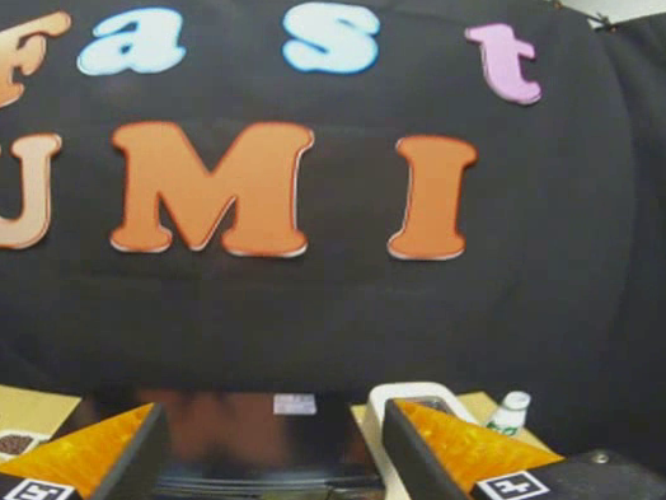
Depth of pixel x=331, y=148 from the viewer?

0.699 metres

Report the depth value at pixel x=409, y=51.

0.686 metres

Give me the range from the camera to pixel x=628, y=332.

0.793 metres

